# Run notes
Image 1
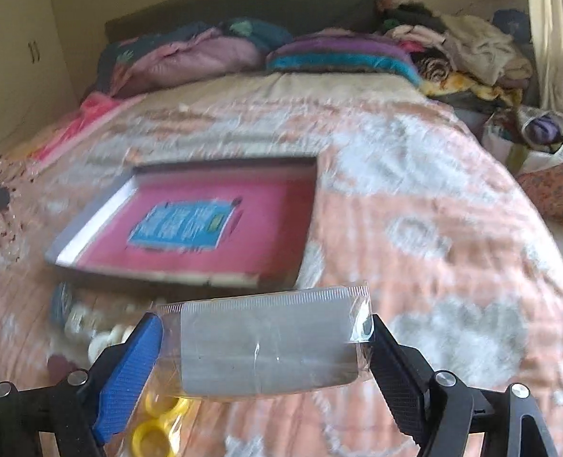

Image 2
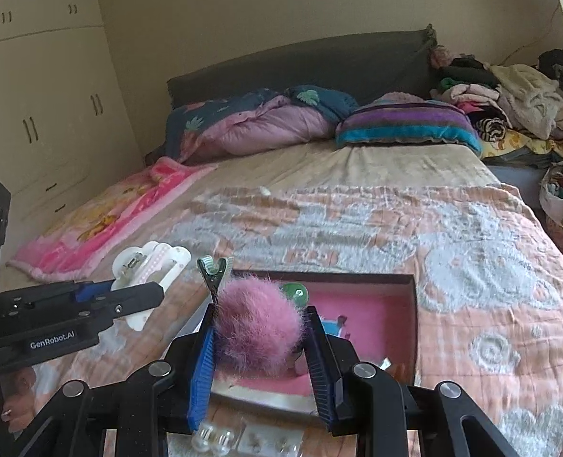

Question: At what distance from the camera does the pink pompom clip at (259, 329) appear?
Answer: about 9.5 centimetres

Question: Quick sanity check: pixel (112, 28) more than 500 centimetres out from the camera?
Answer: no

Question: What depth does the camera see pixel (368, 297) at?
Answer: about 41.4 centimetres

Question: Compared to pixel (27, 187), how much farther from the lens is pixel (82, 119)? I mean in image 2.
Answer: about 47.0 centimetres

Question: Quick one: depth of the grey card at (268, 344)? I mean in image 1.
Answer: about 10.0 centimetres

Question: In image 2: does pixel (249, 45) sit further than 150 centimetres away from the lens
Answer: yes

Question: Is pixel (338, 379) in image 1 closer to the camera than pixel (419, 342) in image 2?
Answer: yes

